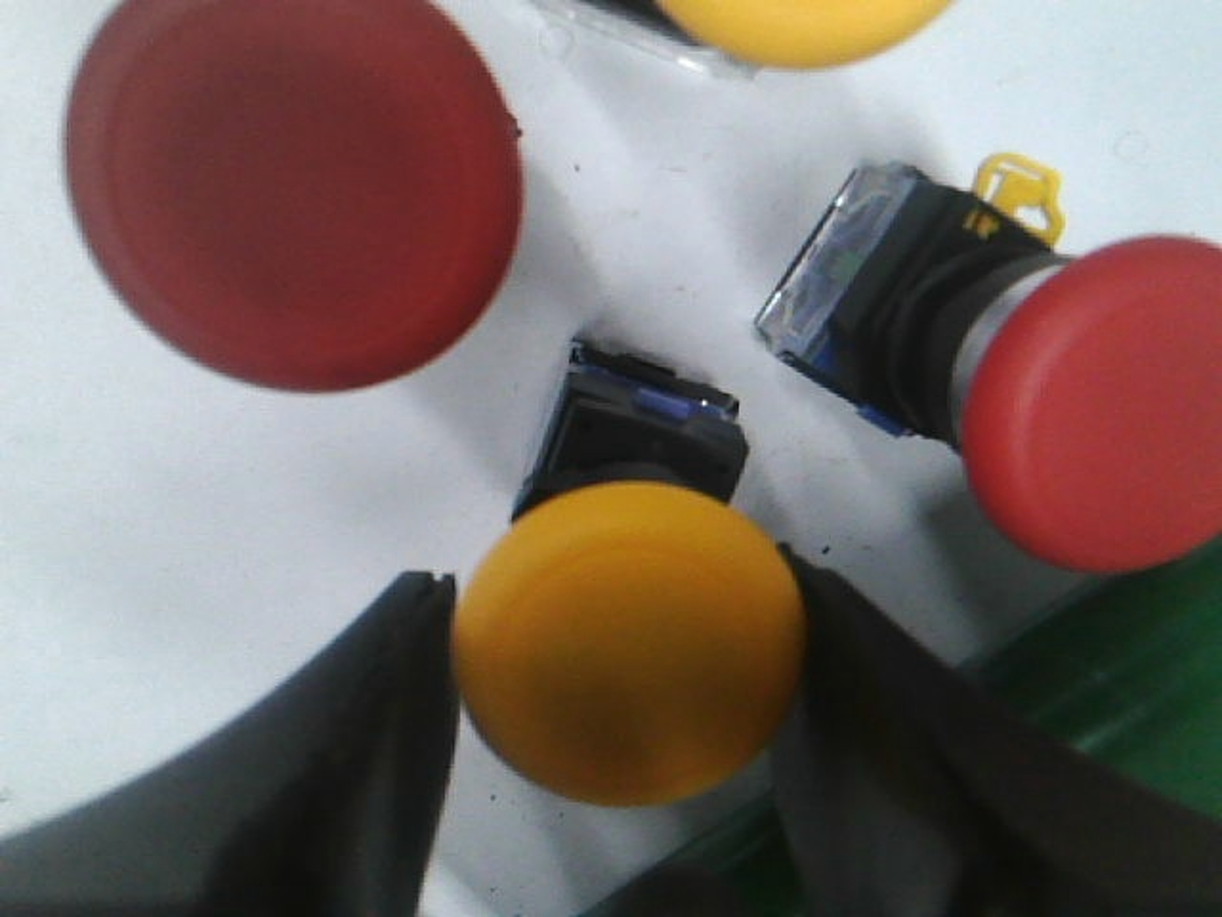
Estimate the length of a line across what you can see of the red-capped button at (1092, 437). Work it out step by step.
Actual span ≈ 3.6 cm
Edge pixels: (1092, 255), (1092, 570)
Span in the image = 570 - 255 = 315 px
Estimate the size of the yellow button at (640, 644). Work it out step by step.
Actual span ≈ 4.0 cm
Edge pixels: (453, 644), (804, 644)
Span in the image = 804 - 453 = 351 px
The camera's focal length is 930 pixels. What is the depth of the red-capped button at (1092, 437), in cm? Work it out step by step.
Depth = focal length * actual span / span in the image = 930 * 3.6 / 315 = 10.6 cm
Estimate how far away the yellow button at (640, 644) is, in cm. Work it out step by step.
Depth = focal length * actual span / span in the image = 930 * 4.0 / 351 = 10.6 cm
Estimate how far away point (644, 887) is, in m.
0.14
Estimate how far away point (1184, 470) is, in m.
0.10
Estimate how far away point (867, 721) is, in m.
0.09
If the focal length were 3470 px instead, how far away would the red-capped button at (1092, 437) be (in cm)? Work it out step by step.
Depth = focal length * actual span / span in the image = 3470 * 3.6 / 315 = 39.7 cm
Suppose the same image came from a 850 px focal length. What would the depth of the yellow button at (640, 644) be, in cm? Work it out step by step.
Depth = focal length * actual span / span in the image = 850 * 4.0 / 351 = 9.7 cm
